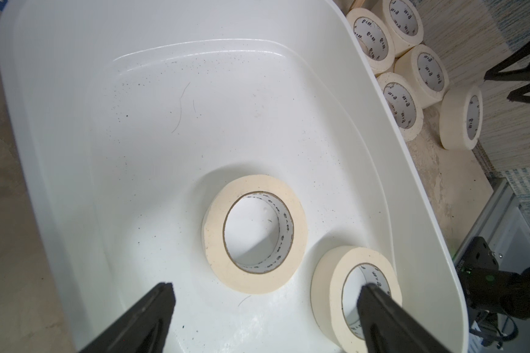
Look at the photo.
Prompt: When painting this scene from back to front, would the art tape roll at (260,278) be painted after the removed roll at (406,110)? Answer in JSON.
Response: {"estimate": "yes"}

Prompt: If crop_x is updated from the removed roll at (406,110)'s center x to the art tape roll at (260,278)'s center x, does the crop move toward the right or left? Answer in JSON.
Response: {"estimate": "left"}

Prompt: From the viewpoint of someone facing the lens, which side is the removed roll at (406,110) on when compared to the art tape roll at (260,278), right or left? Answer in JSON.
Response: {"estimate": "left"}

